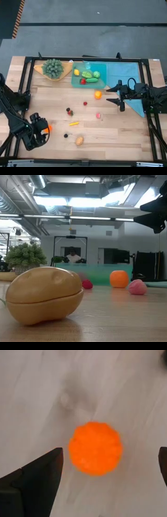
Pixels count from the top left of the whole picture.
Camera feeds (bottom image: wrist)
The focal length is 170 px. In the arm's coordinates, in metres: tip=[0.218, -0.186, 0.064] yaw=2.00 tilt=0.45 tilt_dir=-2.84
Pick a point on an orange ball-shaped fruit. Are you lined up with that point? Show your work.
Orange ball-shaped fruit: at (95, 447)
Spot straight below the gripper: (99, 451)
Error right in the image: about -0.004 m
Error up in the image: about 0.004 m
Image right, in the arm's axes = (cos(yaw), sin(yaw)) = (cos(2.00), sin(2.00)) = (-0.416, 0.909)
Image up, in the arm's axes = (-sin(yaw), cos(yaw)) = (-0.909, -0.416)
Move = error right * image right + error up * image up = -0.004 * (-0.416, 0.909) + 0.004 * (-0.909, -0.416) = (-0.002, -0.005) m
Target = tip + move = (0.218, -0.186) + (-0.002, -0.005) = (0.216, -0.191) m
Distance to move = sqrt((-0.002)^2 + (-0.005)^2) = 0.005 m
Lined up (within 0.02 m)? 0.005 < 0.02, so yes
